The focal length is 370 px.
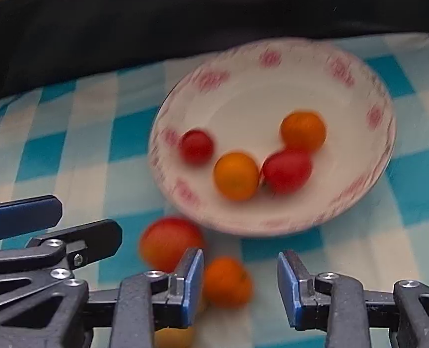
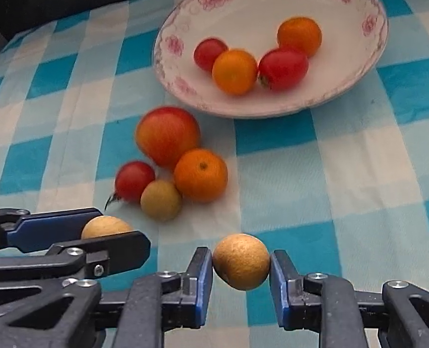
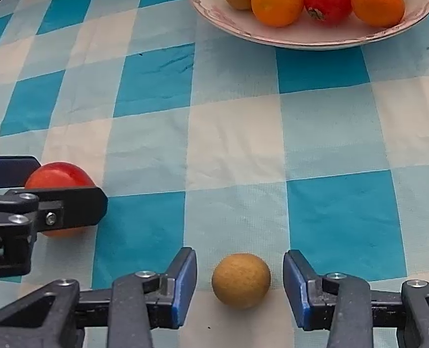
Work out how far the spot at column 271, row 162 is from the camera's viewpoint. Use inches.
7.7
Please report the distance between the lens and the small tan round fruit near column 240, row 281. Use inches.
5.5
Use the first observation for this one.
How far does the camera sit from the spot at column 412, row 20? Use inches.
11.6
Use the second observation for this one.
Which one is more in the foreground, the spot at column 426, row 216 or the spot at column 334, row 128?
spot at column 426, row 216
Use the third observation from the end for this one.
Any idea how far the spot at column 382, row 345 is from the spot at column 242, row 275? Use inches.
3.7
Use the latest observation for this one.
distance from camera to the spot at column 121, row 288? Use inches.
3.6
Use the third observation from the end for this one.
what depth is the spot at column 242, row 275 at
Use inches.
8.4
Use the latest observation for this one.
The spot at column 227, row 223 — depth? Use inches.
7.5
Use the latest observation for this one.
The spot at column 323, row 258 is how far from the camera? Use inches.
6.6
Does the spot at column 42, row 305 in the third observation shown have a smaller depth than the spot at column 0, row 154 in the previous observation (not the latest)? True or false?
True.
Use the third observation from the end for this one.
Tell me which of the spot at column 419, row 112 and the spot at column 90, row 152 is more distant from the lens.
spot at column 90, row 152
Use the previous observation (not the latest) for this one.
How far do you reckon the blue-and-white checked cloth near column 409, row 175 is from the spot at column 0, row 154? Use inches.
13.8
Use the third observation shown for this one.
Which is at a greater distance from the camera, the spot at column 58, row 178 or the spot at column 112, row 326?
spot at column 58, row 178
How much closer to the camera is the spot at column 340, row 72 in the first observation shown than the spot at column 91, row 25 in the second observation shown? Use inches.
4.3
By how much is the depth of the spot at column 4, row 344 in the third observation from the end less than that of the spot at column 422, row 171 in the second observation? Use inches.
5.6
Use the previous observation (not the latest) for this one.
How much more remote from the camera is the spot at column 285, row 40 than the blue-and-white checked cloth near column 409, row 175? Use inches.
2.0
